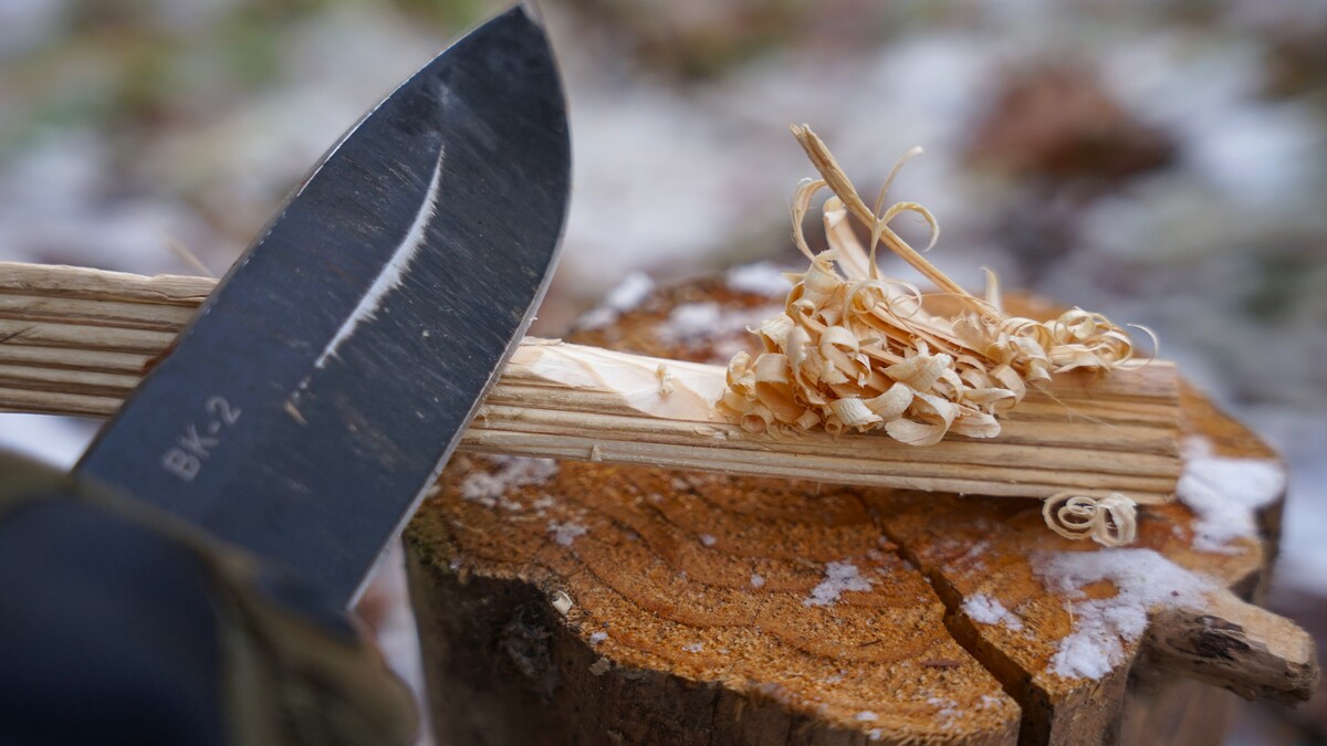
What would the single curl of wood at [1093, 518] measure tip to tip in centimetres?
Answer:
1.6 cm
